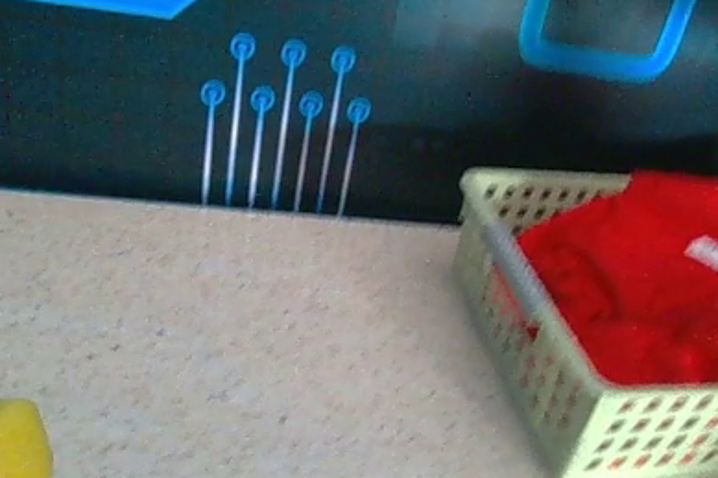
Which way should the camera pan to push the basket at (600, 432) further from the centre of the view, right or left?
left
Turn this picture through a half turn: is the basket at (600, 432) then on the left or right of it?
left
